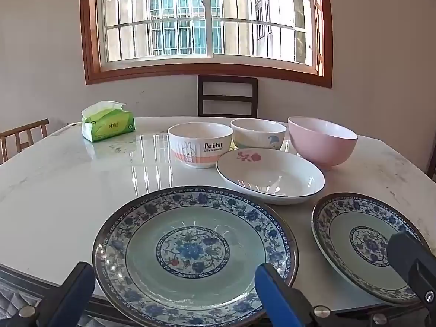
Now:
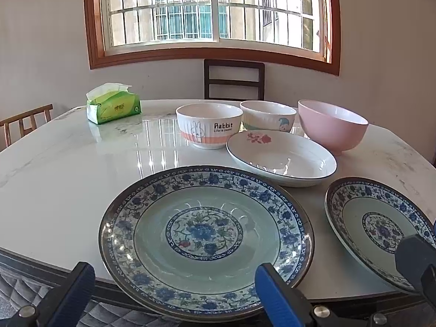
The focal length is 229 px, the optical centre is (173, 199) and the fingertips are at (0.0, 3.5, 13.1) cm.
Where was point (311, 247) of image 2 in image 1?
[296, 265]
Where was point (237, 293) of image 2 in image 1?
[222, 309]
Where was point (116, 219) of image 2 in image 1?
[109, 239]
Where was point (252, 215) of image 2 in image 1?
[239, 234]
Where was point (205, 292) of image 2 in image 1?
[192, 308]
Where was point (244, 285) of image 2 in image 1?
[229, 302]
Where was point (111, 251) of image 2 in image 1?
[104, 270]
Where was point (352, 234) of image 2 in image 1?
[338, 250]
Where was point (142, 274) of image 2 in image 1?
[133, 291]
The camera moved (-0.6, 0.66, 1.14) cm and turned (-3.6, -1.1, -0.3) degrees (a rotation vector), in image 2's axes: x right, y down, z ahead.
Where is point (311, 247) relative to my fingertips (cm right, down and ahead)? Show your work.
In image 1: (296, 265)
Lens distortion: too large to triangulate
Depth by eye ≈ 16.3 cm
Right of the camera ≈ 11.5 cm
Down from the camera ≈ 4.0 cm
Offset = (right, down, depth) − fingertips = (11.5, 4.0, 16.3) − (0.0, 3.5, 13.1) = (11.5, 0.5, 3.2) cm
Between the fingers? no
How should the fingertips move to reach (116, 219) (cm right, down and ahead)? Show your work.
In image 1: (109, 239)
Lens distortion: small
Without the rotation = (109, 239) rotated by (3.6, 1.1, 0.3) degrees = (114, 224)
Shift in y = 224 − 219 = 5 px, too small to triangulate
Depth by eye ≈ 21.7 cm
Right of the camera ≈ -5.6 cm
Down from the camera ≈ 1.9 cm
Offset = (right, down, depth) − fingertips = (-5.6, 1.9, 21.7) − (0.0, 3.5, 13.1) = (-5.6, -1.6, 8.6) cm
Between the fingers? no
